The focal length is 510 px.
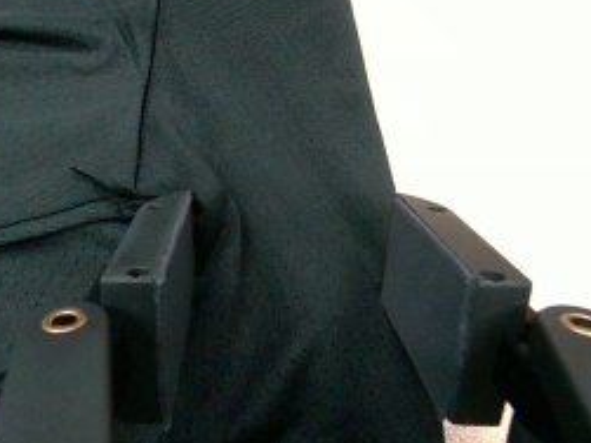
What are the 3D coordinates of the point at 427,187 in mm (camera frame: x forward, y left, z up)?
(124, -30, 8)

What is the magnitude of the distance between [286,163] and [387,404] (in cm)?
5.3

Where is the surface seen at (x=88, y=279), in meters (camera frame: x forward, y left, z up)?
(0.093, 0.039, -0.011)

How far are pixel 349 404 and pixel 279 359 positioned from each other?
14 mm

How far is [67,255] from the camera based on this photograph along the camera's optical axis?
9.4 centimetres

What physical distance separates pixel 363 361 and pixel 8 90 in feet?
0.336

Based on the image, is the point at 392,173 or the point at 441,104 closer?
the point at 392,173

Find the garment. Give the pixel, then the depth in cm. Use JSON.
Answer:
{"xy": [260, 109], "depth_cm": 12.6}

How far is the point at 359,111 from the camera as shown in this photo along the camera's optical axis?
5.03 inches

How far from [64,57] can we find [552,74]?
0.447ft

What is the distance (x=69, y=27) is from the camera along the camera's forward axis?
5.17 inches

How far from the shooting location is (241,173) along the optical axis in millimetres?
110

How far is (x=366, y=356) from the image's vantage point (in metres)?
0.094

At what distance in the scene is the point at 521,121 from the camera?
14.4cm

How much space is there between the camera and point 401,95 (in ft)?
0.473

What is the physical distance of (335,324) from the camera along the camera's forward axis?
0.095m

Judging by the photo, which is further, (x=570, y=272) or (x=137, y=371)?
(x=570, y=272)

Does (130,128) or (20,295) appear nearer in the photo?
(20,295)
